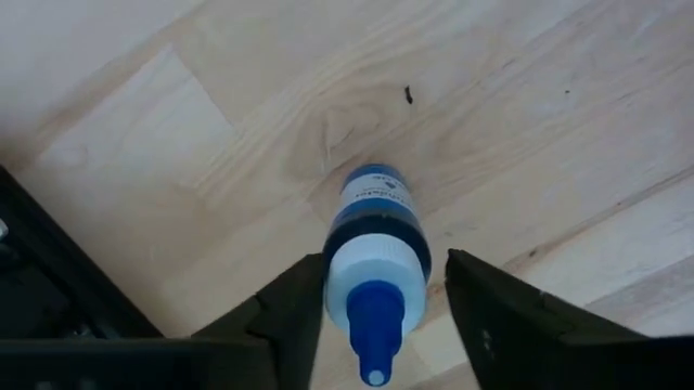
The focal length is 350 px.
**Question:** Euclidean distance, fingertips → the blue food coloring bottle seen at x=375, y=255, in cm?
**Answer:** 1.5 cm

